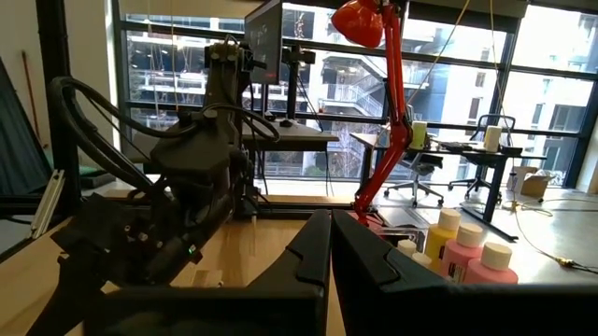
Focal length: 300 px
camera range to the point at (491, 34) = 3522 mm
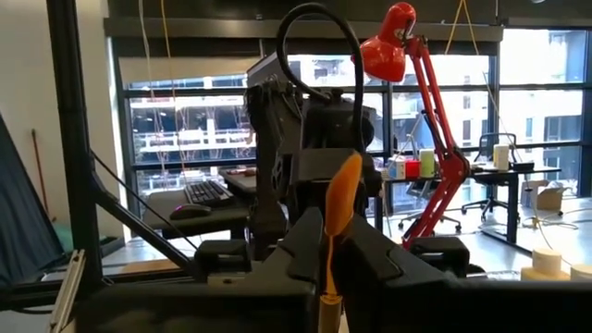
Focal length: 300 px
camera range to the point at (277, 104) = 451 mm
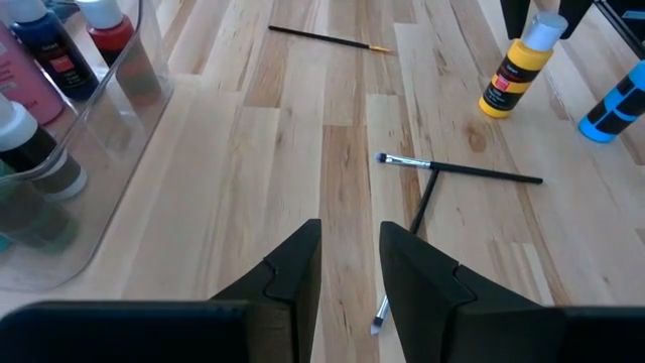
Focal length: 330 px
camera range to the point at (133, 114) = 301 mm
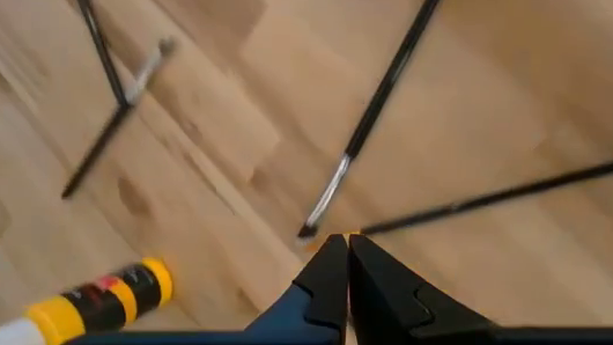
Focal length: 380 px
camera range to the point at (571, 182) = 142 mm
